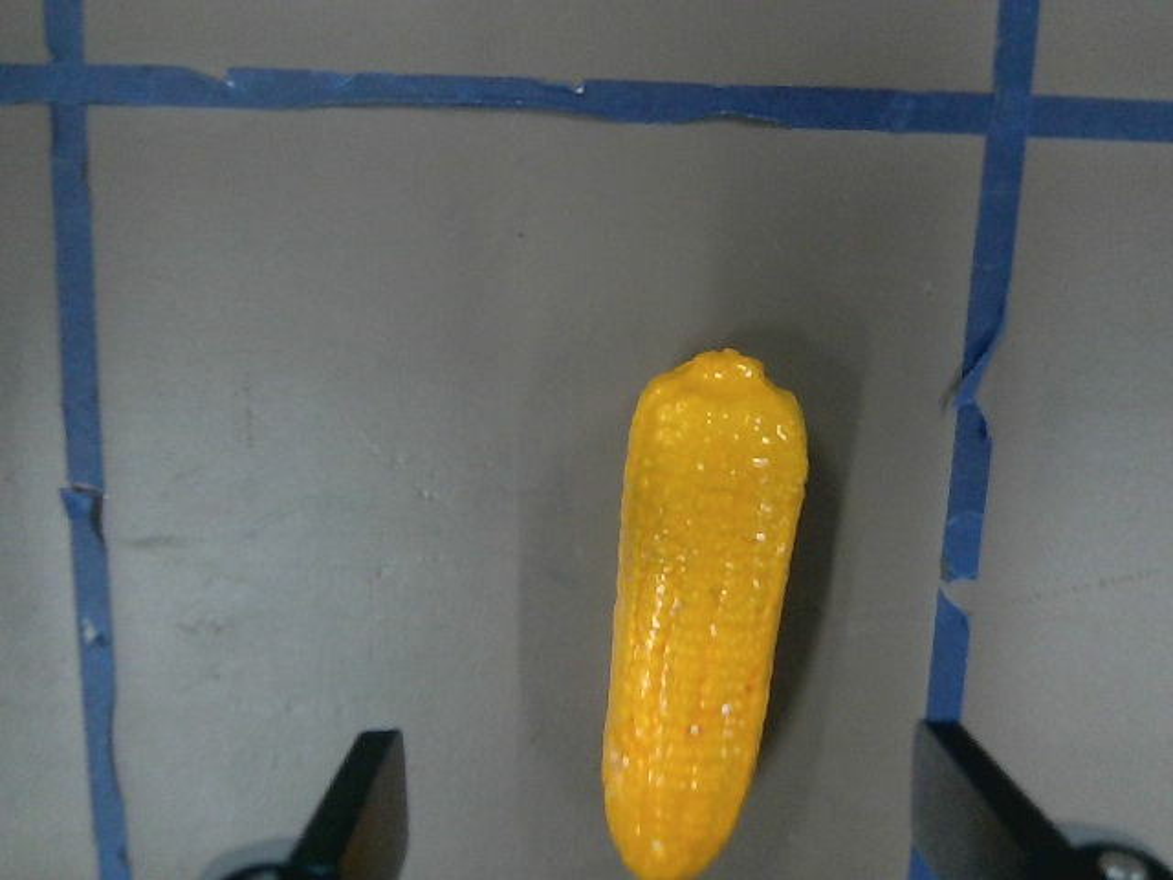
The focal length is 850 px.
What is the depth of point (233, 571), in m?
0.232
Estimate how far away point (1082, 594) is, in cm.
22.7
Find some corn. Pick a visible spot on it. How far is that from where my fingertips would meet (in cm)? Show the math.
Where the fingertips would meet: at (654, 752), depth ≈ 16.0 cm
Corn: at (715, 477), depth ≈ 18.5 cm
Ahead = object depth - fingertip depth = 18.5 - 16.0 = 2.5 cm
Right of the fingertips ≈ 1.5 cm
Down from the fingertips ≈ -5.1 cm
Straight-line distance = sqrt(ahead^2 + right^2 + down^2) = sqrt(2.5^2 + 1.5^2 + (-5.1)^2) = 5.9 cm
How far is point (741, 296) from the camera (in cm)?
21.6
